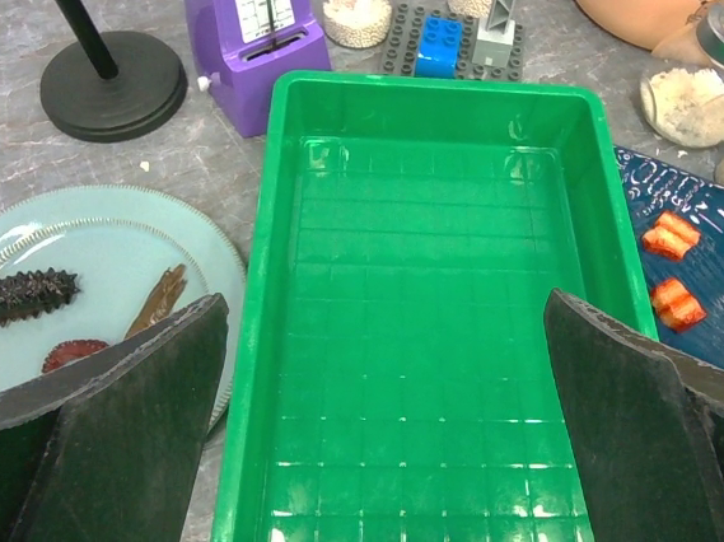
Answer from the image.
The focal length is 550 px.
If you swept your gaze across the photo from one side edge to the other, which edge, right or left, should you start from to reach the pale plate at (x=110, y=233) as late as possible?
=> Right.
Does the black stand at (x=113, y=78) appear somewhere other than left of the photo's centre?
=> No.
